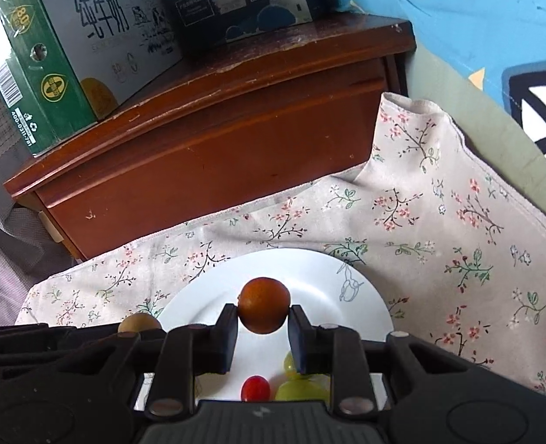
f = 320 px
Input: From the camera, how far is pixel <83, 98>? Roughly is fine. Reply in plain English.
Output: Roughly 260 mm from the viewpoint.
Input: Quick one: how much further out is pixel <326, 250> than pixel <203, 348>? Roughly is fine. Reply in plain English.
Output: 197 mm, approximately.
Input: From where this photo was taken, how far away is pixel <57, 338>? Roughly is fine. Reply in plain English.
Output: That's 158 mm.
